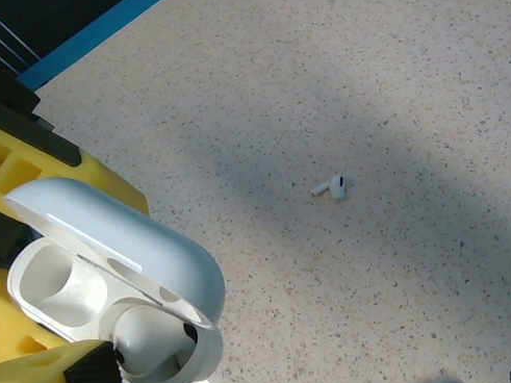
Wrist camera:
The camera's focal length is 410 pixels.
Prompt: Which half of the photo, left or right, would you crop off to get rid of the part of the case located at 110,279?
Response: Left

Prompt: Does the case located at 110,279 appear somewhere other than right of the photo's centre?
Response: Yes

